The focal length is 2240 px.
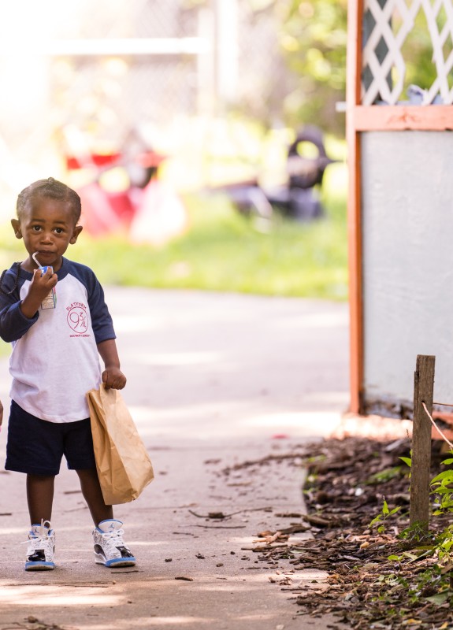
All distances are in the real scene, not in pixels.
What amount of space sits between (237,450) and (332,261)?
1158 cm

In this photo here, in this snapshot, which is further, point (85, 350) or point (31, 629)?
point (85, 350)

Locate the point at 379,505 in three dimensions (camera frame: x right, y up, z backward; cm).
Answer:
(67, -84, -987)

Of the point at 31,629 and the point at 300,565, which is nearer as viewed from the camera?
the point at 31,629

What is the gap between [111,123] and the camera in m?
34.6

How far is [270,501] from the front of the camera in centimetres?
995

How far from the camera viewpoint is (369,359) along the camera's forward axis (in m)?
11.2

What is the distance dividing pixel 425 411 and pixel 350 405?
4.26 m

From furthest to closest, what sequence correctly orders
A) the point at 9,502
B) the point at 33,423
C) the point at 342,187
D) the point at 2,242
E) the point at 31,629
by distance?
the point at 342,187
the point at 2,242
the point at 9,502
the point at 33,423
the point at 31,629

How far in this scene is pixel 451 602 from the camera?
6.69 m

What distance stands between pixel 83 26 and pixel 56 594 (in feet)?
101

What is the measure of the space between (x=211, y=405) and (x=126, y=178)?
16865 mm

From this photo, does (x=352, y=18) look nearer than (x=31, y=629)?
No

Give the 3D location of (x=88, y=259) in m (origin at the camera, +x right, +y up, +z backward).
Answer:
(-1.47, 0.59, -23.92)

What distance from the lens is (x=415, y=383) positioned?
7.96m

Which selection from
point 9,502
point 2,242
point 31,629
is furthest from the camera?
point 2,242

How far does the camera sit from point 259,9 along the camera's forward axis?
37.1 metres

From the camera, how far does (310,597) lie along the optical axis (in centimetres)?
709

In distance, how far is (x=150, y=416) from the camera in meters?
13.0

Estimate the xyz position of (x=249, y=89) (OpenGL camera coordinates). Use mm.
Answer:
(372, 3679, -36562)

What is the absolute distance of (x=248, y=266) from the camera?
23094 millimetres

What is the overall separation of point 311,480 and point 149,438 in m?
1.72

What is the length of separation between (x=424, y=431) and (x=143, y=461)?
1.01 m
